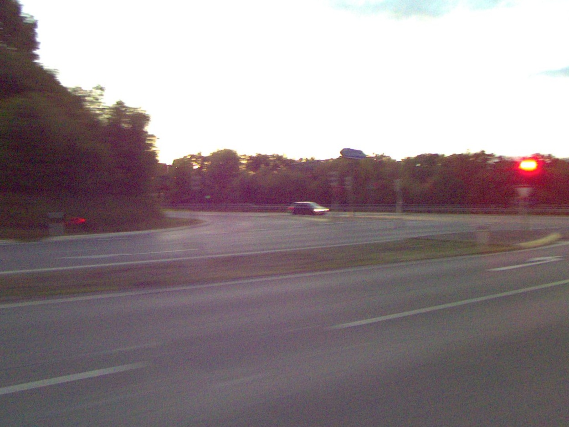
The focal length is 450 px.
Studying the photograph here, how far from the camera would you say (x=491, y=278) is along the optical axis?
10315 mm

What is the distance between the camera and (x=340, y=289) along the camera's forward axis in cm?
880

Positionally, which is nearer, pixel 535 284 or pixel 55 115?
pixel 535 284

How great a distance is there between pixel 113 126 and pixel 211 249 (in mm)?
18482

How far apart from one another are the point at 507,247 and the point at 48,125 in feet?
69.5

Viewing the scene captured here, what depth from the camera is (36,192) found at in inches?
865

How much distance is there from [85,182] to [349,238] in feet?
48.7

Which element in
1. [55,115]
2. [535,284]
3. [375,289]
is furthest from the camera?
[55,115]

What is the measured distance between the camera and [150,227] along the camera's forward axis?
27.5 metres

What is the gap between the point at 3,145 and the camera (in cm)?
1996

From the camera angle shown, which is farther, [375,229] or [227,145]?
[227,145]

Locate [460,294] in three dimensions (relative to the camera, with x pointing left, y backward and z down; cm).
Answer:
(-305, -833, 136)

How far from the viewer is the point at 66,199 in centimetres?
2316

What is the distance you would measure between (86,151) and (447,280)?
20.7 meters

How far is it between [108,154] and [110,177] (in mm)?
2038

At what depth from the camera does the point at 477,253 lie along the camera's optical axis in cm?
1554

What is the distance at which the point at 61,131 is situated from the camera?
22765 mm

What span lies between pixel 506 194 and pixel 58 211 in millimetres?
54833

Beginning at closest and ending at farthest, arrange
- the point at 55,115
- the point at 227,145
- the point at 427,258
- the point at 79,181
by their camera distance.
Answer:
1. the point at 427,258
2. the point at 55,115
3. the point at 79,181
4. the point at 227,145

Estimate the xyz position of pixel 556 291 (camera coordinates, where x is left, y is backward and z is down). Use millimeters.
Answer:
(-4852, -8746, 1336)

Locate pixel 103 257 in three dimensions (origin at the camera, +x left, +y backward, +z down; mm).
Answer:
(5286, -12635, 1231)

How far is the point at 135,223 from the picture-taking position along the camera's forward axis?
26.5 m

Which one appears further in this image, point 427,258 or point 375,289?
point 427,258
